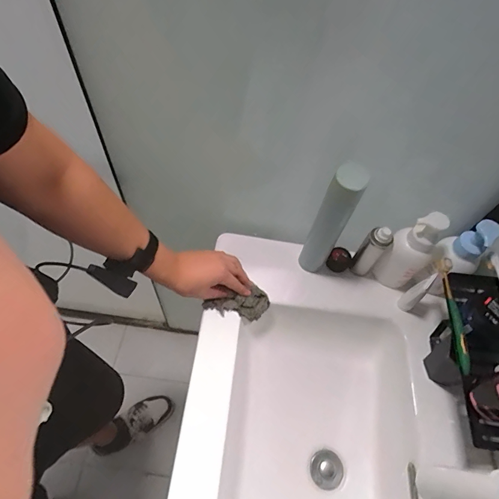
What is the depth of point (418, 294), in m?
0.64
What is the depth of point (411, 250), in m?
0.62
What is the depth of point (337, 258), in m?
0.70
